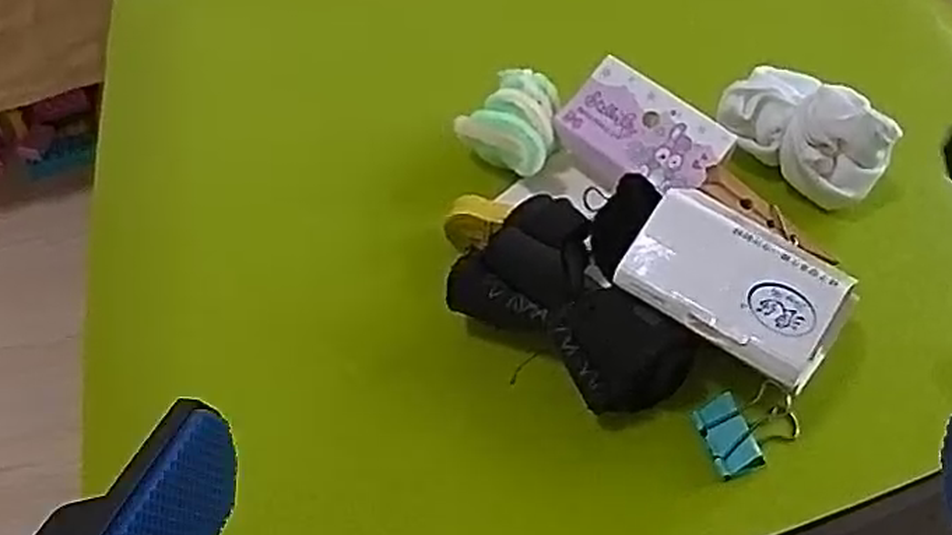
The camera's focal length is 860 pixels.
Seen from the reverse side of a transparent slide of this photo, which side of the white tissue pack @ [744, 281] is the green-white sock roll @ [508, 126] on: left or right?
A: left
B: right
=> B
Within the frame, could more equal-width items be lined up side by side to the right of the teal binder clip @ [733, 436] than to its left?
A: yes
B: no
=> B
If rows were numbered upward starting from the bottom edge, which of the green-white sock roll @ [508, 126] or the teal binder clip @ [733, 436] would be in a higher-numbered row?
A: the green-white sock roll
B: the teal binder clip
=> A
If the robot collected items in top-down order as shown in the photo, which of the white tissue pack @ [744, 281] or the green-white sock roll @ [508, 126] would be collected later?
A: the green-white sock roll
B: the white tissue pack
=> B
If a robot that mixes up left and right were told to grab the one on the left in this view, which of the green-white sock roll @ [508, 126] or the teal binder clip @ [733, 436] would it grab?
A: the green-white sock roll
B: the teal binder clip
=> B
